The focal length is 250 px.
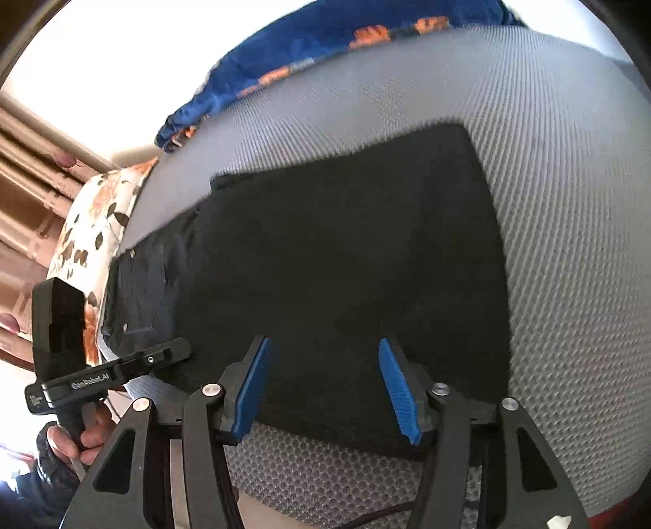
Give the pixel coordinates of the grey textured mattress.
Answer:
(570, 204)

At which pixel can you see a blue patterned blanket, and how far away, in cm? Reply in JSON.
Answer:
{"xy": [293, 61], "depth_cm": 29.7}

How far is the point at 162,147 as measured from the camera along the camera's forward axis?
489 millimetres

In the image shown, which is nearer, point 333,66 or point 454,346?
point 454,346

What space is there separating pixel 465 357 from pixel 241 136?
38.0 centimetres

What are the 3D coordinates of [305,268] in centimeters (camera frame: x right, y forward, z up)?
(-1.3, 17.3, 0.5)

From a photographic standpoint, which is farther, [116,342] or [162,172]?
[162,172]

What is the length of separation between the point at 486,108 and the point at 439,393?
222 millimetres

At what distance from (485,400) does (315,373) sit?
3.93 inches

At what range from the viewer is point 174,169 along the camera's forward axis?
1.458 feet

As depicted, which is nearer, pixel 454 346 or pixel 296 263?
pixel 454 346

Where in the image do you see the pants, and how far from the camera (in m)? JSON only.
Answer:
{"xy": [338, 261], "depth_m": 0.162}

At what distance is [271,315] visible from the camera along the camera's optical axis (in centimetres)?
17.4

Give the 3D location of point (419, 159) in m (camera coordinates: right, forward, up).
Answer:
(0.069, 0.159, 0.085)

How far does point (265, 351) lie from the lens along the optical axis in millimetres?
108

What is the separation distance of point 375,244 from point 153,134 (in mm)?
840

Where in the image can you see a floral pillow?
(98, 212)

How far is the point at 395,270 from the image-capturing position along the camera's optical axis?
14.2 cm

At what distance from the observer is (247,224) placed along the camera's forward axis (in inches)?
8.58

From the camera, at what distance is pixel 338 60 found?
28.1 centimetres

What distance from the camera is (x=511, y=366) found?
9.6 centimetres
